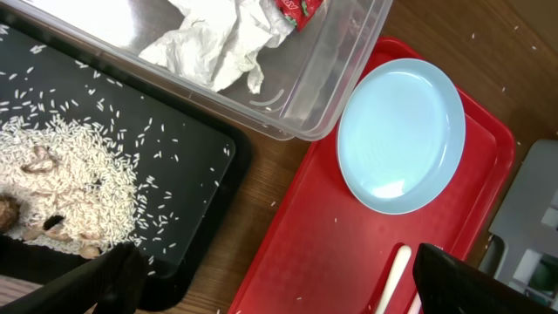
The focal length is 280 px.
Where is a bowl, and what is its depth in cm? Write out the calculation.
Pixel: (402, 126)
Edge pixels: (369, 206), (433, 66)
Span in pixels = √((433 − 369)² + (206 − 66)²) = 154 px
True span ≈ 18.5 cm
Distance = focal length × true span ÷ span in pixels = 280 × 18.5 ÷ 154 = 33.6 cm
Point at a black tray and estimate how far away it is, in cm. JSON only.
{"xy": [36, 264], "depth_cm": 25.1}
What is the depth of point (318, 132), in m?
0.21
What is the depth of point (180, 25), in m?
0.26
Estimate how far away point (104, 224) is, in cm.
26.5
